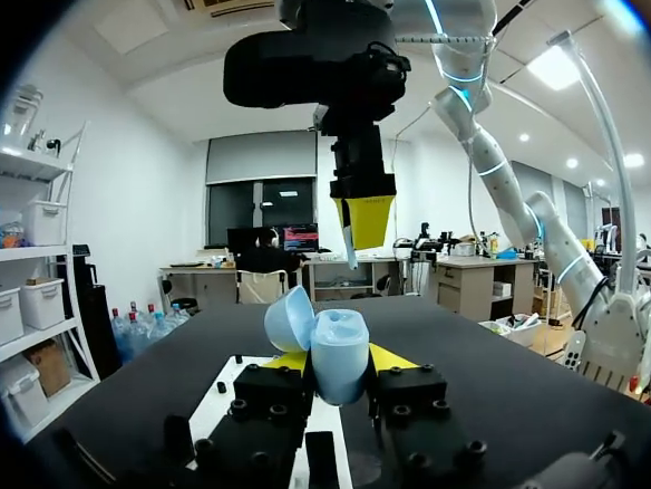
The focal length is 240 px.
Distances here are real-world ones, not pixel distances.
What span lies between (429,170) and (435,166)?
0.103 m

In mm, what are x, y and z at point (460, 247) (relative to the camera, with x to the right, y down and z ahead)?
(1406, 15, 2159)

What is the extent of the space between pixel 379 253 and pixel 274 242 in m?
1.205

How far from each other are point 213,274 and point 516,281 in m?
3.210

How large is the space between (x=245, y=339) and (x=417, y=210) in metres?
2.720

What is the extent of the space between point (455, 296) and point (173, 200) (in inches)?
125.10

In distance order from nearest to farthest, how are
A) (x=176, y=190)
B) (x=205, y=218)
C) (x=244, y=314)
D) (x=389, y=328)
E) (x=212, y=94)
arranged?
(x=389, y=328)
(x=244, y=314)
(x=212, y=94)
(x=176, y=190)
(x=205, y=218)

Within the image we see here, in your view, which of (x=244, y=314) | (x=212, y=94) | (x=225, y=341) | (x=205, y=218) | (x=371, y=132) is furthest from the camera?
(x=205, y=218)

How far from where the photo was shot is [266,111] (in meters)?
2.318

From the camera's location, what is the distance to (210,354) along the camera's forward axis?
33.8 cm

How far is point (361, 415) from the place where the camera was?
0.197 m

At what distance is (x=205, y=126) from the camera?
2.409m

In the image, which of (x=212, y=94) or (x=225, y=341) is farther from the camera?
(x=212, y=94)

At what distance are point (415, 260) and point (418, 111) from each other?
68.22 inches

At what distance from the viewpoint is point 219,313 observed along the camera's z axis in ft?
1.945

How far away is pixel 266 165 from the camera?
2855 mm

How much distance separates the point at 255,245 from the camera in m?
2.114

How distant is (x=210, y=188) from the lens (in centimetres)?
292.7

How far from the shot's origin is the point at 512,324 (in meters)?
1.299

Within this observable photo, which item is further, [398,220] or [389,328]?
[398,220]

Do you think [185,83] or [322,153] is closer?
[185,83]

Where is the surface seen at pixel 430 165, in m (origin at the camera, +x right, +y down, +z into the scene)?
(1.339, -1.031, 2.692)

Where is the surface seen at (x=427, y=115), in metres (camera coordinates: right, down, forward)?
(1.195, -1.572, 2.327)
